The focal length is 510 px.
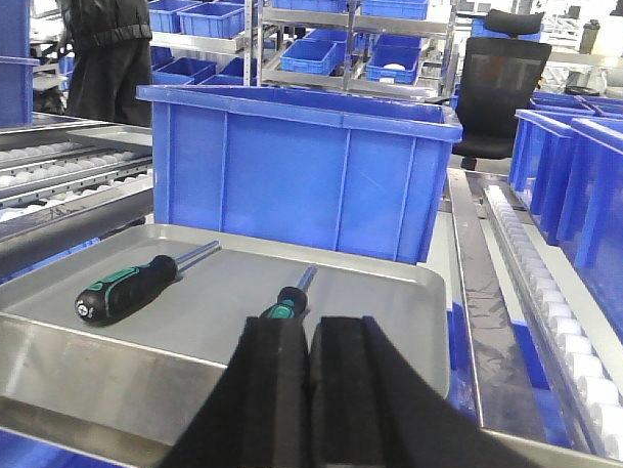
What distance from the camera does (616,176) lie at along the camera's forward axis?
20.26 inches

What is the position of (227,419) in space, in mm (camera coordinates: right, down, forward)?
(-14, 30, 83)

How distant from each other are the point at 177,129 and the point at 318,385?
1.680 ft

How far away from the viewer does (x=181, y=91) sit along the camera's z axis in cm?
53.8

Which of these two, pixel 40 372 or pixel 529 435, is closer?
pixel 529 435

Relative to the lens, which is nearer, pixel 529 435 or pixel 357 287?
pixel 529 435

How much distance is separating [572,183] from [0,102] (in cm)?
121.6

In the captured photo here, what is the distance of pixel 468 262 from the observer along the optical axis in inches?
21.85

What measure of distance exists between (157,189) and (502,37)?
3012mm

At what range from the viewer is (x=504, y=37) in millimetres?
3038

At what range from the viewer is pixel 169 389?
32.8 cm

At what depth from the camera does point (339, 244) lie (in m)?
0.557

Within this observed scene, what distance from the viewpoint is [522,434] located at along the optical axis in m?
0.294

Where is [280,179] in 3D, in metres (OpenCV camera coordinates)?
(-0.034, -0.060, 0.550)

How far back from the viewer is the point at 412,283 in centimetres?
52.3

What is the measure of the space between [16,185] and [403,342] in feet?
2.242

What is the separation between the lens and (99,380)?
0.342 metres

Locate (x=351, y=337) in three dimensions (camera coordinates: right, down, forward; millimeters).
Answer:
(8, 22, 108)

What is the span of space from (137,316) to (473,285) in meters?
0.308

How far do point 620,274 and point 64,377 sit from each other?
1.617 feet

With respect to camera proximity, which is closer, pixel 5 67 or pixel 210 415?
pixel 210 415

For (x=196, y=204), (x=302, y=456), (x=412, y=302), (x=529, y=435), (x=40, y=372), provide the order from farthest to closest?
(x=196, y=204) > (x=412, y=302) > (x=40, y=372) > (x=529, y=435) > (x=302, y=456)

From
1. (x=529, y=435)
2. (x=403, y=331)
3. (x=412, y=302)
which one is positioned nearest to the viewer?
(x=529, y=435)
